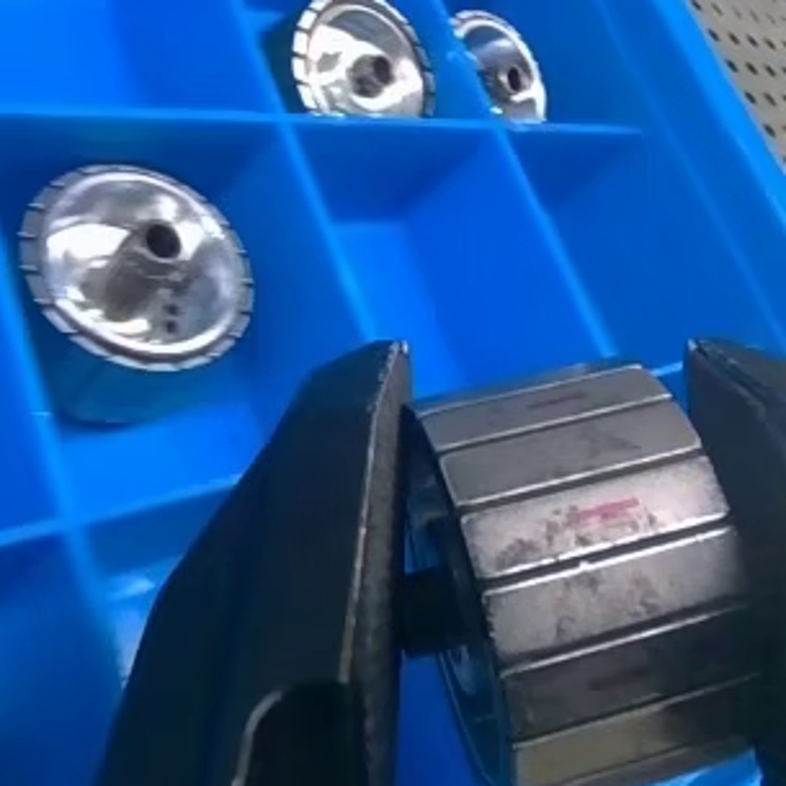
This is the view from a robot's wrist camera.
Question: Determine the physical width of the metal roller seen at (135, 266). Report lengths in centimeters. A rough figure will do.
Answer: 3 cm

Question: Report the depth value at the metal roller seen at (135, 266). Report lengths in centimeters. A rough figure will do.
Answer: 14 cm

